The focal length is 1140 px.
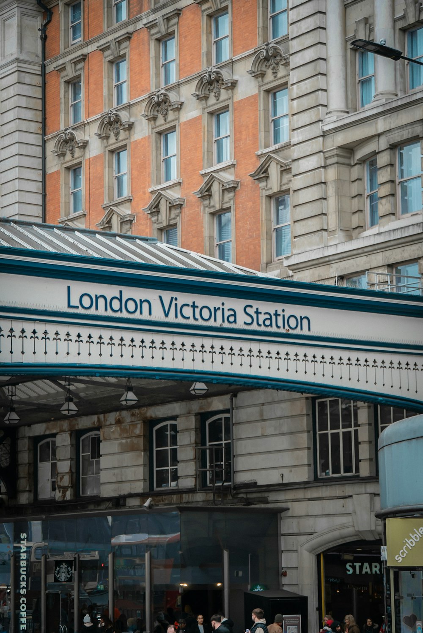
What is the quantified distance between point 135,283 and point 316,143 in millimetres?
12511

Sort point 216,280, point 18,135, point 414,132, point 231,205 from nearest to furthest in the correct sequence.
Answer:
point 216,280
point 414,132
point 231,205
point 18,135

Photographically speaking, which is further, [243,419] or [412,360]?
[243,419]

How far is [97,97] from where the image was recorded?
4341 cm

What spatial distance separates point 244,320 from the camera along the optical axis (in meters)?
24.4

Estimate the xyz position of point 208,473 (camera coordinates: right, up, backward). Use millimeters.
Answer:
(-83, -4740, -34594)

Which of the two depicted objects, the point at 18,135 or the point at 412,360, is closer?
the point at 412,360

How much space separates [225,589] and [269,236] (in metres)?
11.4

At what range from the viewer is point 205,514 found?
97.6ft

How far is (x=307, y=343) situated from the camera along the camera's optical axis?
25.1 metres

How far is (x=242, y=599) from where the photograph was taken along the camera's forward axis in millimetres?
30266

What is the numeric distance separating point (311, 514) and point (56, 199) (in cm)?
1952

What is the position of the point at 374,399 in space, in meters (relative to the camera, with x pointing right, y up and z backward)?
(3.70, -1.88, -25.97)

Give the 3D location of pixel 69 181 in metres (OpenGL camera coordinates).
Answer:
(-5.60, 5.30, -45.03)

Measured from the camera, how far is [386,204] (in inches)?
1248

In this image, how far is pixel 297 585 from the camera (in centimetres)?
3155

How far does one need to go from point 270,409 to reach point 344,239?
537 centimetres

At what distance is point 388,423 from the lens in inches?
1201

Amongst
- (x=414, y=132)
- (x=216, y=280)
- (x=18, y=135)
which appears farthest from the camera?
(x=18, y=135)

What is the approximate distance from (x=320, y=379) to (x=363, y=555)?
7.70 meters

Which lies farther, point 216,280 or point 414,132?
point 414,132

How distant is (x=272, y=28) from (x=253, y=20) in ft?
2.61

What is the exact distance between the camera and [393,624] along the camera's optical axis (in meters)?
16.4
